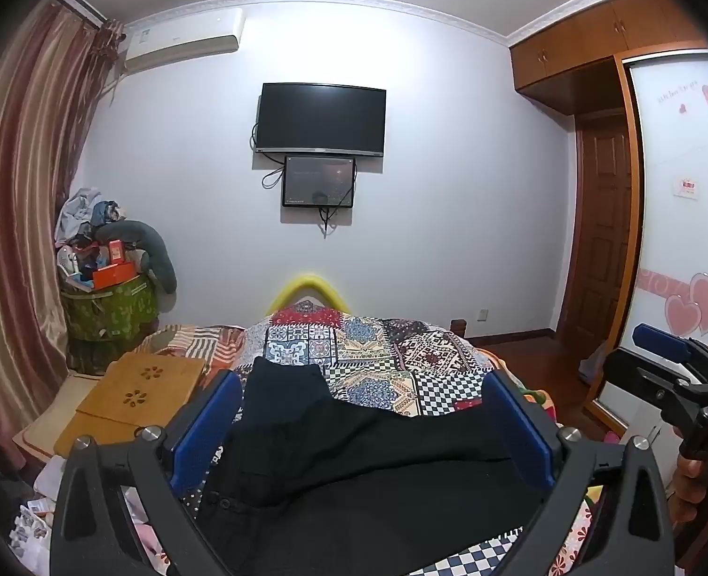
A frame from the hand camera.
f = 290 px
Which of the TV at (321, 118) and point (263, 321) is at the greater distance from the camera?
The TV at (321, 118)
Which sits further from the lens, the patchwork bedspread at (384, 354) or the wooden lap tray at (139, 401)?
The patchwork bedspread
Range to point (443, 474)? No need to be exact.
~34 cm
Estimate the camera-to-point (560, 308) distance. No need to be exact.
~211 cm
